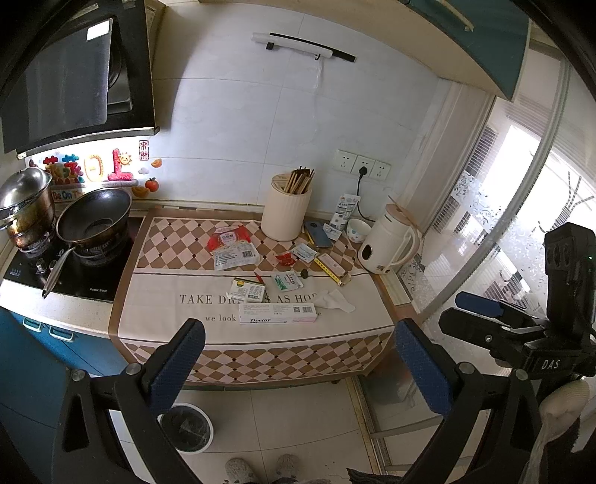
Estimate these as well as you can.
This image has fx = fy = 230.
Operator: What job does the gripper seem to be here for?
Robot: Probably tidying the cluttered counter
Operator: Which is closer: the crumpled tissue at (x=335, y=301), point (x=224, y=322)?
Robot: Point (x=224, y=322)
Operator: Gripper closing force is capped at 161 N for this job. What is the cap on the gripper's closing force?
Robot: 161 N
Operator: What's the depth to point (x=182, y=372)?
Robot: 83 mm
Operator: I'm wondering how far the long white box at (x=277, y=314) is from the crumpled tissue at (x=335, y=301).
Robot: 194 mm
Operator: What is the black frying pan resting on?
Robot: The black frying pan is on the stove.
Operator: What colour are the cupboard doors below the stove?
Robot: The cupboard doors below the stove are blue.
